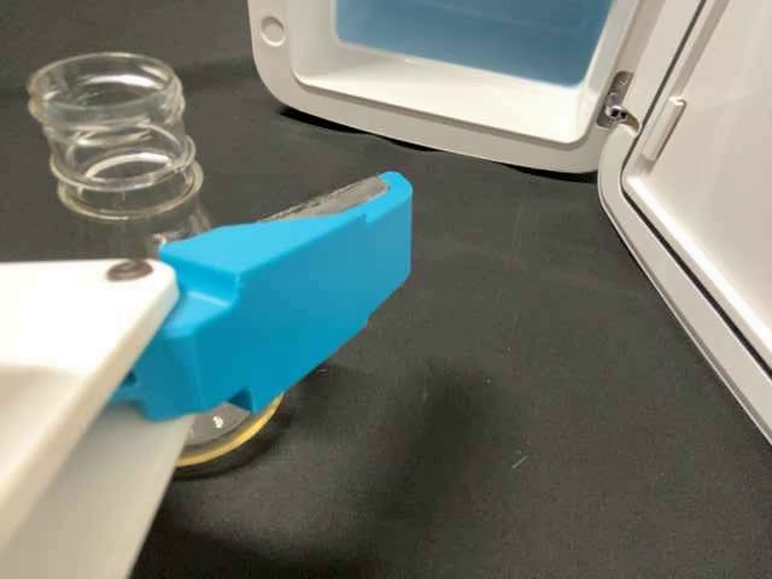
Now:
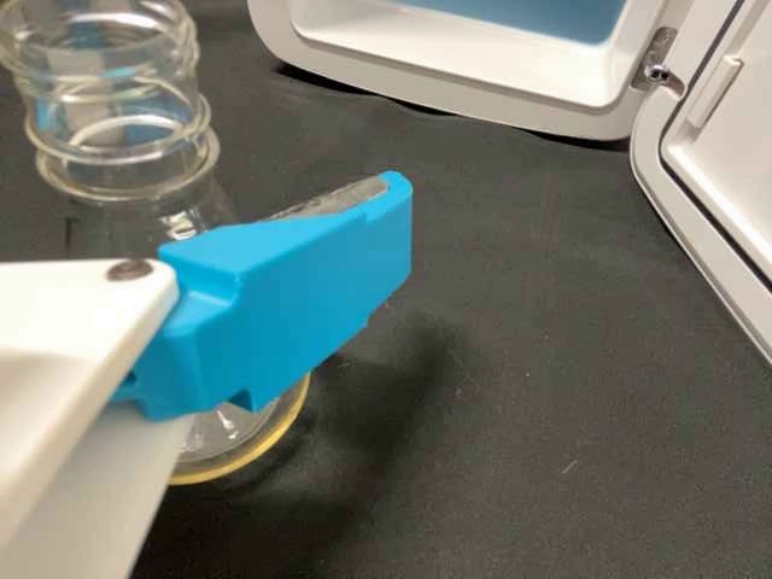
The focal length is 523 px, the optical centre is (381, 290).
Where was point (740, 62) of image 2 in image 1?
[683, 102]
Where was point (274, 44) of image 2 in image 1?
[277, 90]
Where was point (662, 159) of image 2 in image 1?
[623, 190]
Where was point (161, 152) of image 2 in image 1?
[154, 181]
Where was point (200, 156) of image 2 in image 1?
[188, 183]
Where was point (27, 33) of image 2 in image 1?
[52, 93]
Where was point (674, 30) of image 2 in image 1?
[631, 74]
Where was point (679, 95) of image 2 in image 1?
[635, 132]
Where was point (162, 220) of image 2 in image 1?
[155, 235]
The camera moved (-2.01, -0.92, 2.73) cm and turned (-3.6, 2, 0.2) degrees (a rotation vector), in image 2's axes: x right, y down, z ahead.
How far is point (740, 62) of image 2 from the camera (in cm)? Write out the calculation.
Same point in image 1: (683, 102)
Lens distortion: small
Corrected for the turn = (683, 102) rotated by (3.6, -2, -0.2) degrees = (666, 67)
Disparity in x = 666 - 740 = -74 px
Pixels from centre = 666 - 381 = 285 px
Depth = (focal length * move right - pixels from centre * move ahead) / disparity = (523 * (-2.01) - 285 * 2.73) / (-74) = (-1051.23 - 778.05) / (-74) = -1829.28 / (-74) = 24.7 cm
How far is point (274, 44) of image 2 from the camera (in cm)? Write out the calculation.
Same point in image 1: (277, 90)
Lens distortion: small
Corrected for the turn = (277, 90) rotated by (3.6, -2, -0.2) degrees = (254, 50)
Disparity in x = 254 - 274 = -20 px
Pixels from centre = 254 - 381 = -127 px
Depth = (focal length * move right - pixels from centre * move ahead) / disparity = (523 * (-2.01) - (-127) * 2.73) / (-20) = (-1051.23 - (-346.71)) / (-20) = -704.52 / (-20) = 35.2 cm
